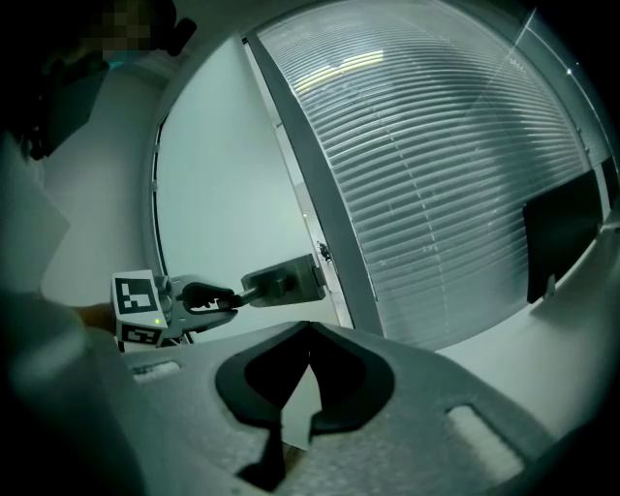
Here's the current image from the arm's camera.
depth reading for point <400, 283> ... 10.1 inches.
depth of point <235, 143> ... 14.6 inches.
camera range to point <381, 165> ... 9.8 inches.
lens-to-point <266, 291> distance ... 10.0 inches.
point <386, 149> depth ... 9.5 inches.
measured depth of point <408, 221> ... 9.6 inches.
